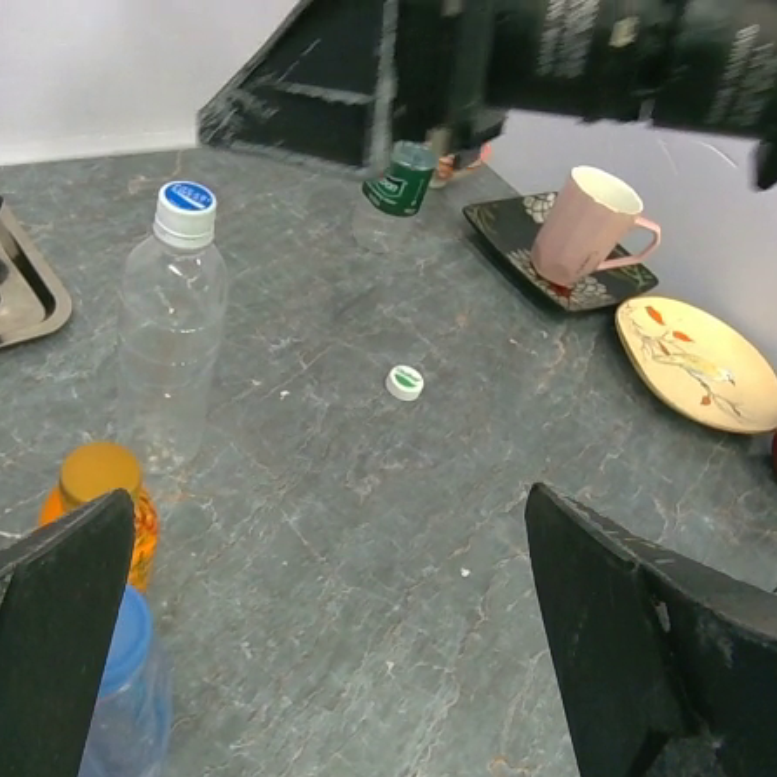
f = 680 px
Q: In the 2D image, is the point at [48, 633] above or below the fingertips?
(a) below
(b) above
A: (a) below
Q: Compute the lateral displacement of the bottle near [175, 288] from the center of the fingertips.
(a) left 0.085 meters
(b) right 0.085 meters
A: (a) left 0.085 meters
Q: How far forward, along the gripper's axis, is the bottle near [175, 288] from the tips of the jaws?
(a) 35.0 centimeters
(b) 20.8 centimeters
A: (b) 20.8 centimeters
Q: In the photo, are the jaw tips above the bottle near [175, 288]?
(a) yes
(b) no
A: (b) no
